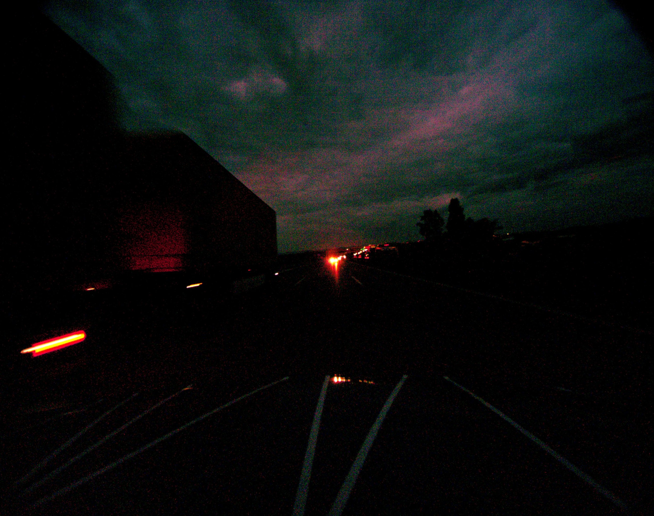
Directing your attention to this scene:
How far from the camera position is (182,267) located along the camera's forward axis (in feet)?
14.5

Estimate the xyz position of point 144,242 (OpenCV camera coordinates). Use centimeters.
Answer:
(-360, -36, 449)

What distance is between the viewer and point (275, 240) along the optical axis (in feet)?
37.8

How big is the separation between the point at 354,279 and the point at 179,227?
13.2m

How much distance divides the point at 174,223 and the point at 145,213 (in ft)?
2.01

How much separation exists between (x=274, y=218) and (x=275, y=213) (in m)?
0.23

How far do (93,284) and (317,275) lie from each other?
1886 centimetres

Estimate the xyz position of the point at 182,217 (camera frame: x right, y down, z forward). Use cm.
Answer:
(-280, -83, 442)

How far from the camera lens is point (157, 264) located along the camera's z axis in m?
4.44

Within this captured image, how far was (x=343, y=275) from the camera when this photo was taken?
68.6 ft

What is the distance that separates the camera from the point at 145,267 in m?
4.48

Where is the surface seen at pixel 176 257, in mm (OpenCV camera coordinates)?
(-2948, -62, 4468)

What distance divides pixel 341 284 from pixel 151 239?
10677 millimetres

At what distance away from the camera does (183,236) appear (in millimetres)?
4421

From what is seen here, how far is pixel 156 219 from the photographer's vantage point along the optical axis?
448 cm

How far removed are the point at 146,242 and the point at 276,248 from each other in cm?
712

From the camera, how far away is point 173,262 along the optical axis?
448 cm

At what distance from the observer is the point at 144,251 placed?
177 inches
